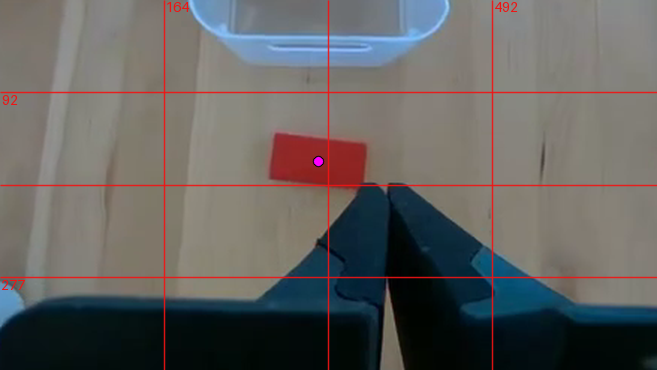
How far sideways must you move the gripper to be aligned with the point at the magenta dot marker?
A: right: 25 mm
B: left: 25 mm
B
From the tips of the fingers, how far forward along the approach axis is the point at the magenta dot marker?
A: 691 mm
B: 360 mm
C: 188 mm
C
